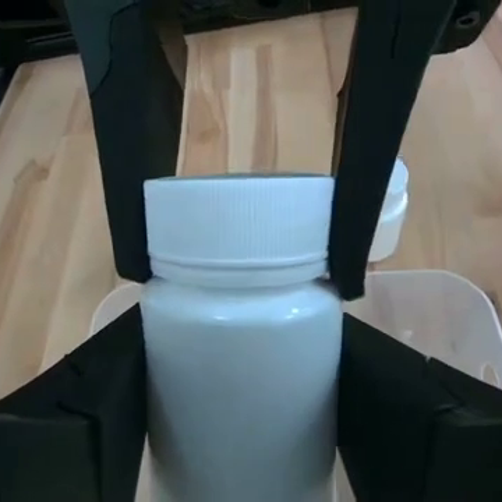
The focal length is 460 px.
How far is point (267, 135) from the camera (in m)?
0.413
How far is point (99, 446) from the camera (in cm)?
6.1
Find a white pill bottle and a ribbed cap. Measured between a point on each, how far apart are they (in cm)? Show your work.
White pill bottle: pixel (240, 304), depth ~ 7.1 cm
Ribbed cap: pixel (232, 222), depth ~ 7.0 cm
Offset in the image plane ~ 1.3 cm
Depth offset = 7.1 - 7.0 = 0.1 cm
Distance = sqrt(offset in the image plane**2 + depth offset**2) = sqrt(1.3**2 + 0.1**2) = 1.3 cm
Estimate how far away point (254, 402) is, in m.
0.073
